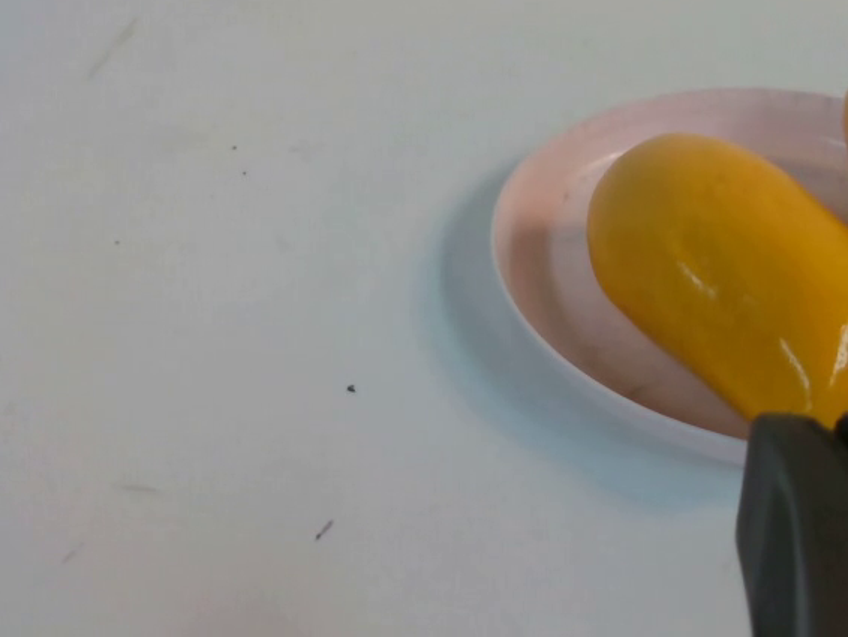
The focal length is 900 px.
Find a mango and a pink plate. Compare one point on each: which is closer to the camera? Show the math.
Mango: pixel (724, 261), depth ≈ 24.5 cm
Pink plate: pixel (618, 367), depth ≈ 29.0 cm
Comparison: 24.5 < 29.0
Answer: mango
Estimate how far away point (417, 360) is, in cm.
29.8
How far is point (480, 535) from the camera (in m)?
0.248
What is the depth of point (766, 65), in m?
0.421
